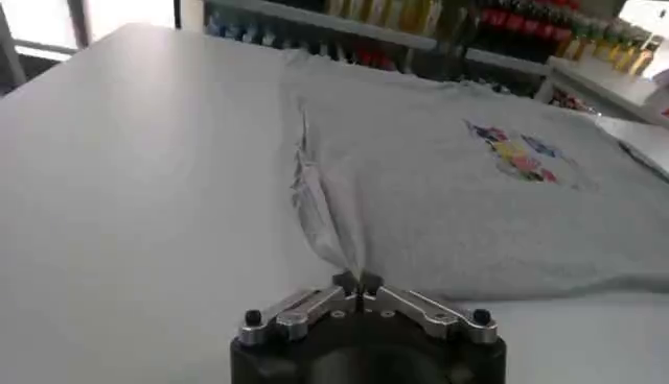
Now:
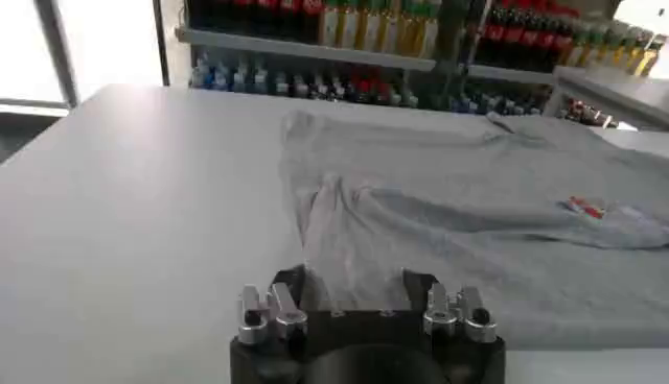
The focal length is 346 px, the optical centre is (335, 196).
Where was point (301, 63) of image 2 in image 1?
[308, 31]
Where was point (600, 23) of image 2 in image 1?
[600, 19]
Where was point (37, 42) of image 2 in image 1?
out of view
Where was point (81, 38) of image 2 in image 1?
out of view
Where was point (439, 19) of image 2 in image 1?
[444, 0]
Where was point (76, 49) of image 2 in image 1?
out of view
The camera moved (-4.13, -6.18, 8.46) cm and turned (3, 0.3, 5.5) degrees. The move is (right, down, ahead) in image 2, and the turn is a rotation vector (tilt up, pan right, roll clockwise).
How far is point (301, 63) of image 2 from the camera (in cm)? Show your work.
Same point in image 1: (308, 31)
Lens distortion: small
With the camera's turn undone = (308, 31) rotated by (-3, -0.3, -5.5) degrees = (292, 56)
Disparity in x = 292 - 301 = -9 px, too small to triangulate
Estimated depth: about 121.8 cm
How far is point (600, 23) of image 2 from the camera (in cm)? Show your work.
Same point in image 1: (600, 19)
Lens distortion: small
With the camera's turn undone = (600, 19) rotated by (-3, -0.3, -5.5) degrees = (573, 18)
Disparity in x = 573 - 600 = -27 px
Pixels from centre = 573 - 335 = 238 px
Depth = (focal length * move right - pixels from centre * move ahead) / disparity = (346 * (-4.13) - 238 * 8.46) / (-27) = (-1428.98 - 2013.48) / (-27) = -3442.46 / (-27) = 127.5 cm
